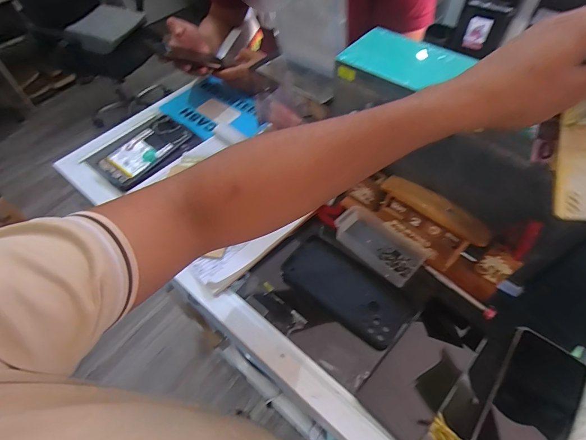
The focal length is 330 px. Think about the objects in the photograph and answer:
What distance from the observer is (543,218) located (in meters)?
0.34

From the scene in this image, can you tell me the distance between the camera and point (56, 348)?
19.8 centimetres

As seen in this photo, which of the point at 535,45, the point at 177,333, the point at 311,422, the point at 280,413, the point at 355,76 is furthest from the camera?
the point at 177,333

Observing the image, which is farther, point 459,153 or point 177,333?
point 177,333

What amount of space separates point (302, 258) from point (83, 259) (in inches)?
11.24

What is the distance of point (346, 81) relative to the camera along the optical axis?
39.9 cm

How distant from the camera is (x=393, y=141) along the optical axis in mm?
268

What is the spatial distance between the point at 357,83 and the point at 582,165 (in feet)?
0.77

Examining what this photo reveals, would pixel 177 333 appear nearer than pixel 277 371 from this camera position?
No

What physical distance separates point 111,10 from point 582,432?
1966 millimetres

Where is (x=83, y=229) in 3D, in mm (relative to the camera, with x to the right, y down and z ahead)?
(-137, 6, 215)

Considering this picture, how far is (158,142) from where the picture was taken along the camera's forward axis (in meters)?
0.56

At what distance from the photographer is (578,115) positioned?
0.907 feet

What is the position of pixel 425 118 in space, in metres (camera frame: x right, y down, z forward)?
(0.104, -0.080, 0.258)

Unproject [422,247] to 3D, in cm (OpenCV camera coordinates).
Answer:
(17.2, 3.6, 43.5)

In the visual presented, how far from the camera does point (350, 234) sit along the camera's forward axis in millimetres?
484

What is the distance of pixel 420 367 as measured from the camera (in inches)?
22.11

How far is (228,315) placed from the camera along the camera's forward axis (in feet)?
1.35

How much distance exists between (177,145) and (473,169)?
1.510ft

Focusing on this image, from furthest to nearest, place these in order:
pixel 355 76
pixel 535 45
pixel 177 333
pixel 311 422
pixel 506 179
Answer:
1. pixel 177 333
2. pixel 311 422
3. pixel 355 76
4. pixel 506 179
5. pixel 535 45

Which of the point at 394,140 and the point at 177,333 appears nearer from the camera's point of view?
the point at 394,140

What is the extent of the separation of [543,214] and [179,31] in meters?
0.61

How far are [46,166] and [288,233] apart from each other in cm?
178.0
